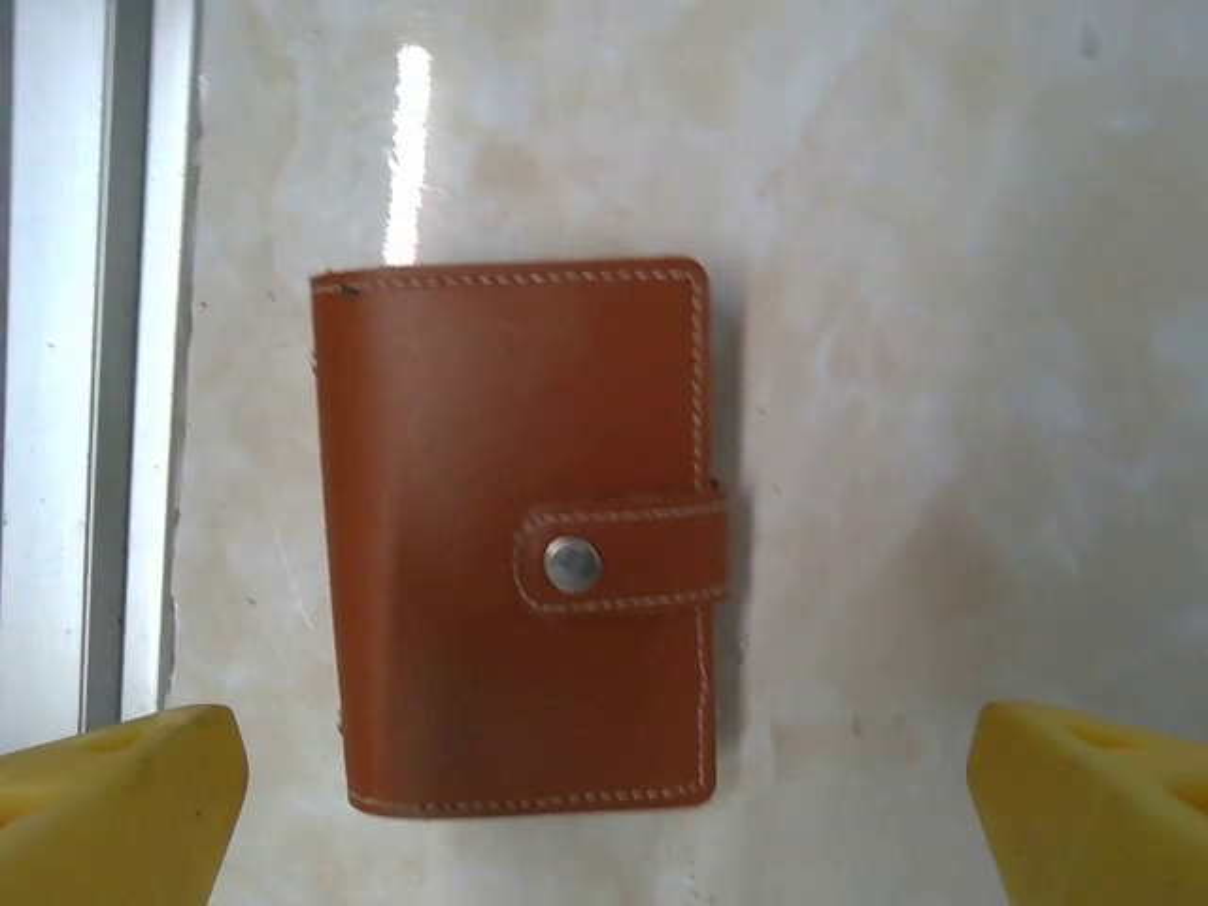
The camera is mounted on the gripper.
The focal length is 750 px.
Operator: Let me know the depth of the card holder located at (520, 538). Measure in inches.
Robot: Depth: 5.1 inches.
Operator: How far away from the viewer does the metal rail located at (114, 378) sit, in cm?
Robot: Roughly 15.7 centimeters.
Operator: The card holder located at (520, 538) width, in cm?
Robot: About 7.4 centimeters across.
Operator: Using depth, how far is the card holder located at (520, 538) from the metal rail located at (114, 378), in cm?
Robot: Around 9.9 centimeters.
